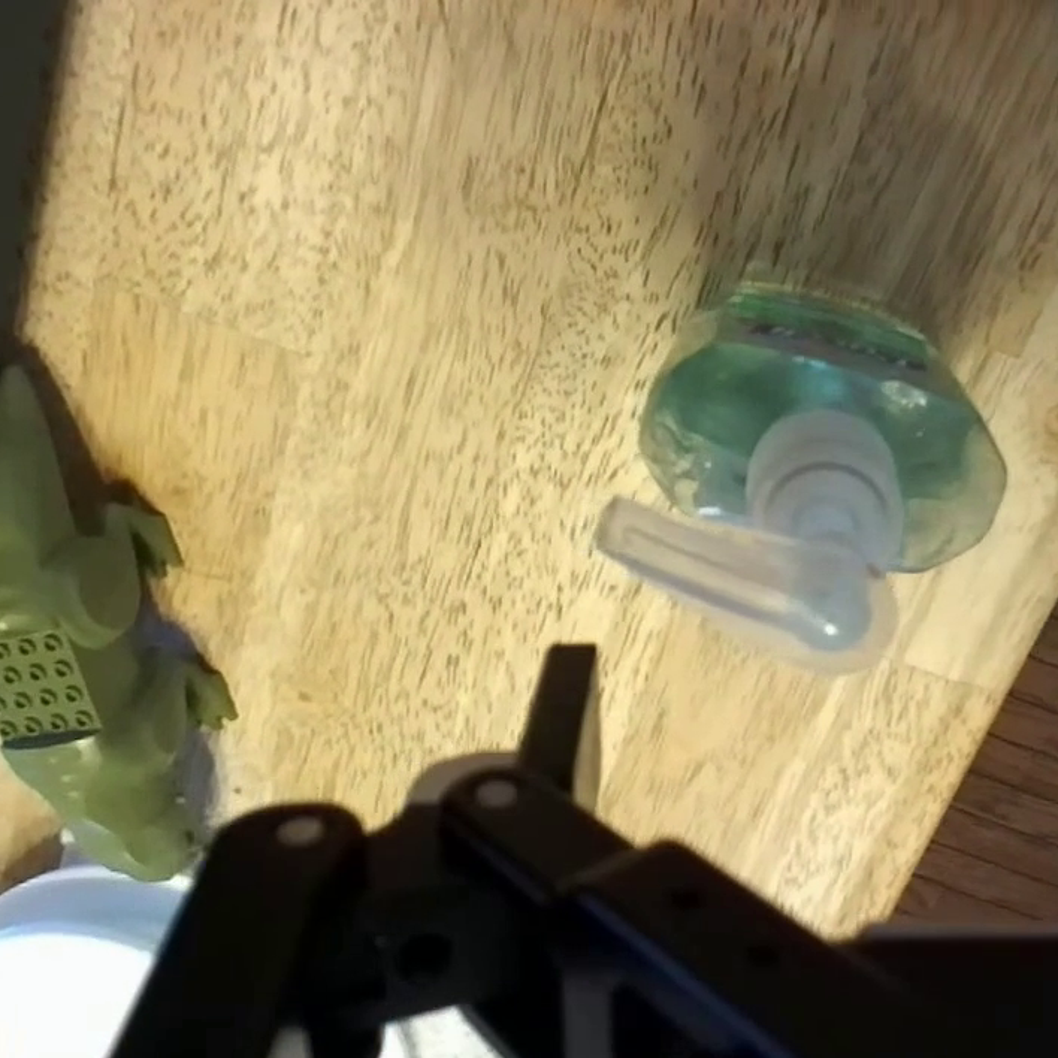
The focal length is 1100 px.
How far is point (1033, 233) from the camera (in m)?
0.295
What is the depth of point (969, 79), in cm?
28.3
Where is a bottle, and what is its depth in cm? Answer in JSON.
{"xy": [813, 435], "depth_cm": 18.9}
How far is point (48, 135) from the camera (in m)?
0.303
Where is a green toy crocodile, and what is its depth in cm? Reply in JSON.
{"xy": [96, 700], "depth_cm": 30.9}
